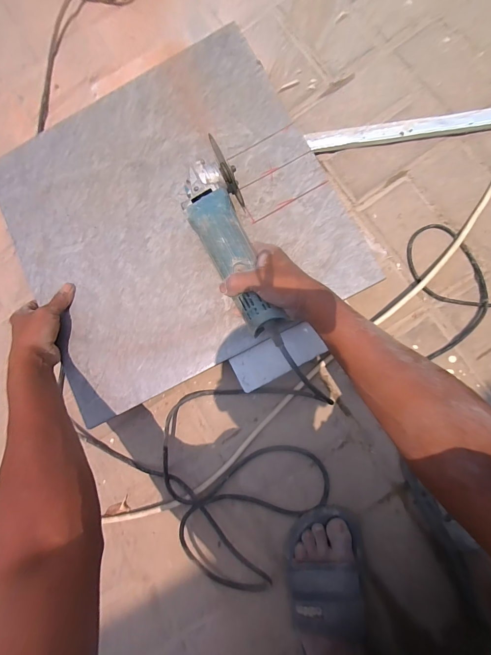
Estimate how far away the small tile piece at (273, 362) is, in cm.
45.6
